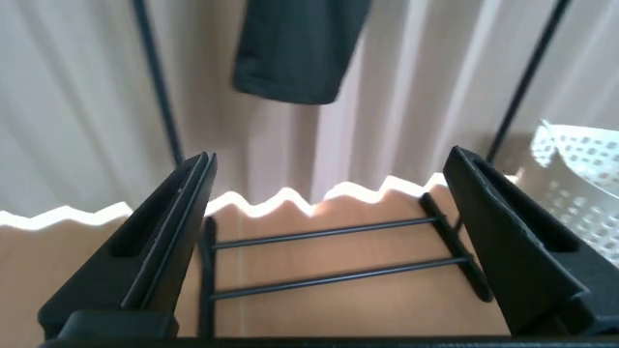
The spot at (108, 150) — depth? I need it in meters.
1.022 m
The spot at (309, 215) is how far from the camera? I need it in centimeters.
118.1 cm
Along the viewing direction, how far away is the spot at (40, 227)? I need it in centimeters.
110.9 cm
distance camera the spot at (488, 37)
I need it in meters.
0.870 m
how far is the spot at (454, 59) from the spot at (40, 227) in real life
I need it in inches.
58.9 in
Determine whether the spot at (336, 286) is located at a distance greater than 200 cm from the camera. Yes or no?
No
